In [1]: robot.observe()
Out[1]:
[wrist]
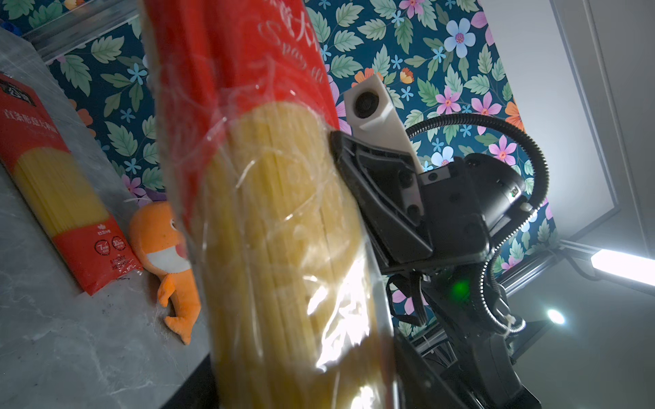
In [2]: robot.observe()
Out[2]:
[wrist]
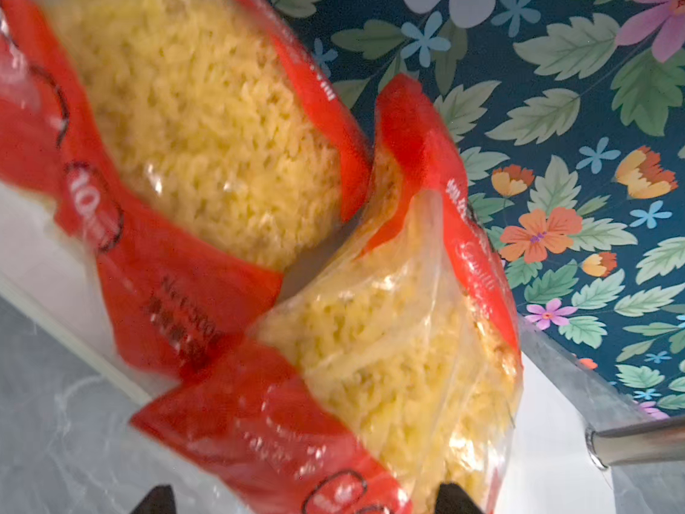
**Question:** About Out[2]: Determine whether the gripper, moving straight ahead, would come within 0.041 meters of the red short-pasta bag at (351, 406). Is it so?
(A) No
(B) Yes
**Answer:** (B) Yes

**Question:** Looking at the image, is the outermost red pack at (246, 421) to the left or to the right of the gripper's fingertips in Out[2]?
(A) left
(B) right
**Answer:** (A) left

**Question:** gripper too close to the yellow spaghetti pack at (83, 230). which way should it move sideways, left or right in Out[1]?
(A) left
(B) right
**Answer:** (B) right

